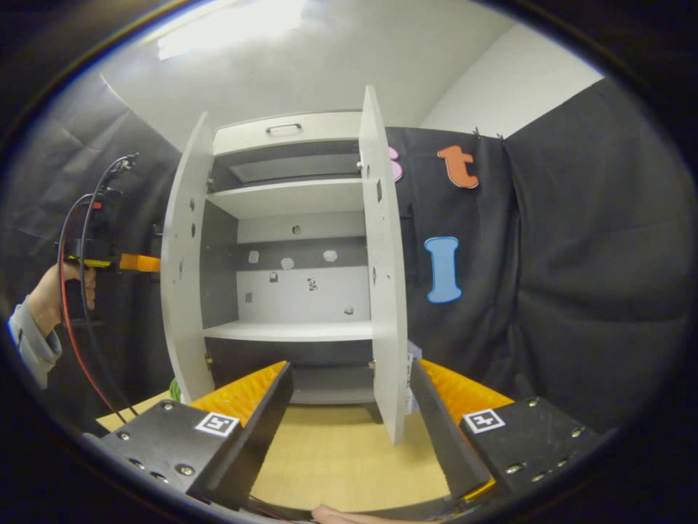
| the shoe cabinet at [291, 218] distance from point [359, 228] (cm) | 27 |
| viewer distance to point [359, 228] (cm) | 89 |
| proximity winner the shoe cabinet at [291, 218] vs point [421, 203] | shoe cabinet at [291, 218] |
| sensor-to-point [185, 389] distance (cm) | 36 |
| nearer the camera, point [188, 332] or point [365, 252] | point [188, 332] |
